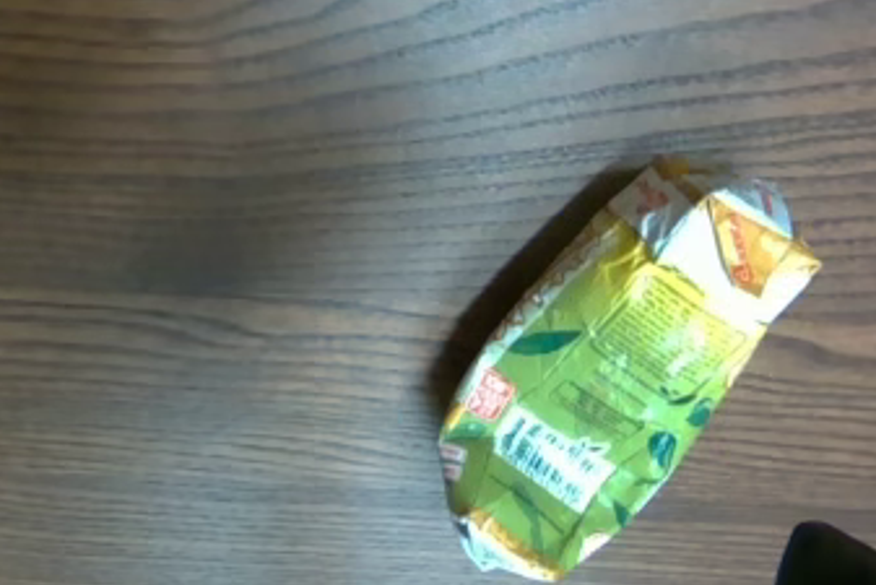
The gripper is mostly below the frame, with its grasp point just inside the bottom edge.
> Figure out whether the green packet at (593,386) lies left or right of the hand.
Right.
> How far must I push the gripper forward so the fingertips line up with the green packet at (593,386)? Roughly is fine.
Roughly 14cm.
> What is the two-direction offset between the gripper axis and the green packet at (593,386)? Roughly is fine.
8cm to the right / 7cm down.
